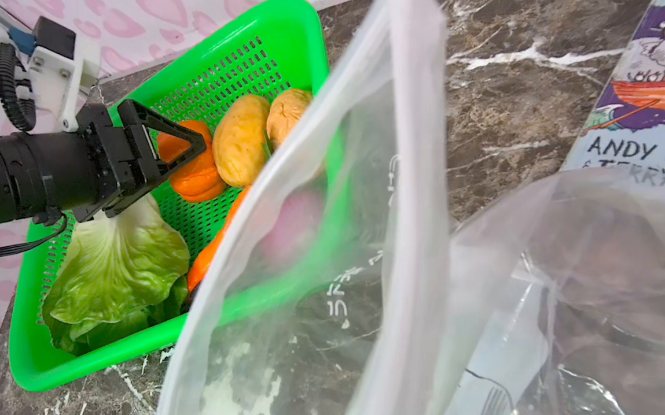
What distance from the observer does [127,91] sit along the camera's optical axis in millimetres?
668

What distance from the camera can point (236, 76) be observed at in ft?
1.41

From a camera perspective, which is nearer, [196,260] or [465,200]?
[465,200]

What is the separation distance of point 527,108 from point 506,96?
2.2cm

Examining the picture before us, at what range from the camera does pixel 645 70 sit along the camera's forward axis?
26.2 cm

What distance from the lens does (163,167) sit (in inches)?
13.31

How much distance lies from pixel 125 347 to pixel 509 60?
39.3 cm

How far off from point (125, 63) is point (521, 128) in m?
0.68

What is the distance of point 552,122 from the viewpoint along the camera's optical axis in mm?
301

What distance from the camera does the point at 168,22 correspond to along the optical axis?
2.050ft

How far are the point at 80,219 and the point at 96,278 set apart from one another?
0.05m

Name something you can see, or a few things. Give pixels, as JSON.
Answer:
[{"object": "clear zip-top bag", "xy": [602, 389]}, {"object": "orange pumpkin", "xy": [193, 176]}]

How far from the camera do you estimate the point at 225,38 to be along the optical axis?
0.41m

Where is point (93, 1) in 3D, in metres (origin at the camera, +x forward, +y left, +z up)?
(0.621, 0.350, 0.278)

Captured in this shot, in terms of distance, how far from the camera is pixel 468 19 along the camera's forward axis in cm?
38.1

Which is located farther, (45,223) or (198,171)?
(198,171)

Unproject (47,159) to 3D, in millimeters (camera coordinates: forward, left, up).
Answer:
(294, 207, 31)

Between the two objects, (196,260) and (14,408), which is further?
(14,408)
